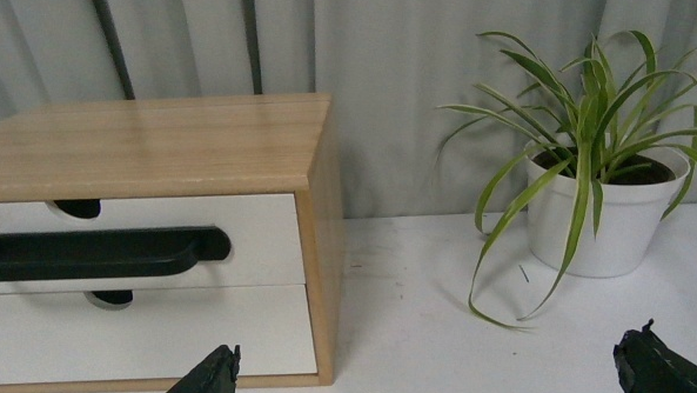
how far the handle from gripper fingers
[cm] Return JSON.
=> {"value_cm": 29.4}
Test item: indicate whether the drawer at x=52, y=337 is located left or right of the gripper. Return JSON.
=> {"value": "left"}
Is the drawer at x=52, y=337 beyond where the jaws end up after a 10 centimeters advance along their pointing direction? Return JSON.
=> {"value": true}
